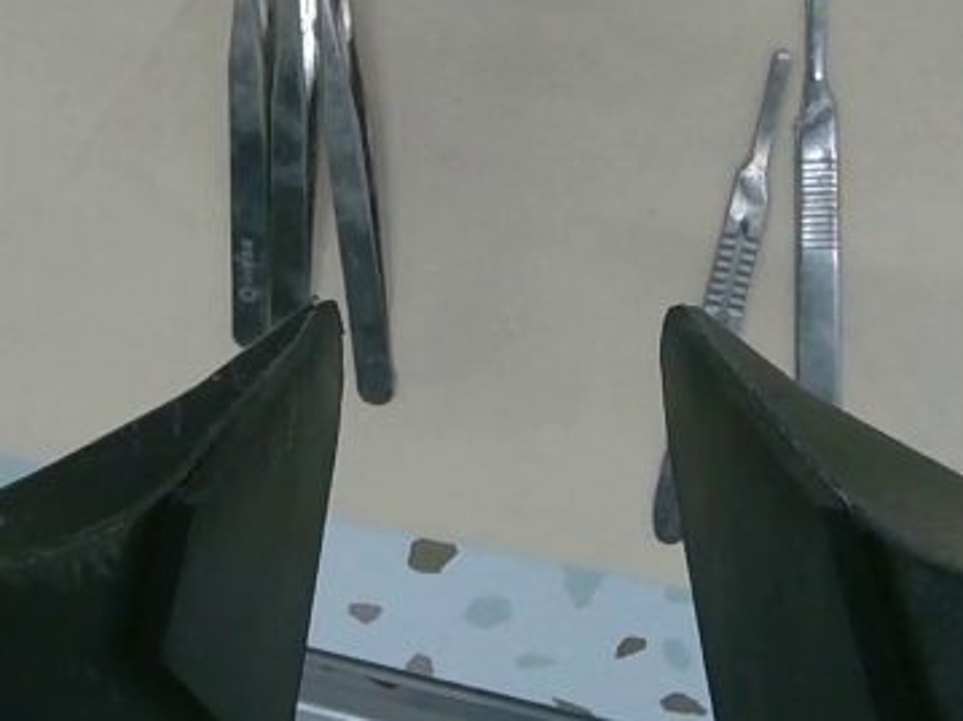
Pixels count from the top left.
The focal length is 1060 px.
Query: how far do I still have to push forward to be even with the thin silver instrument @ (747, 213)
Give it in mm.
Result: 81 mm from the fingertips.
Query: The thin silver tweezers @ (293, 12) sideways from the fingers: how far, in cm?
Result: My estimate is 5.1 cm left.
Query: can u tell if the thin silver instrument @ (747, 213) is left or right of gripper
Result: Right for the thin silver instrument @ (747, 213).
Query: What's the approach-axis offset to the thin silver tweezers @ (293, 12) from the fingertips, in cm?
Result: It's 11.7 cm.
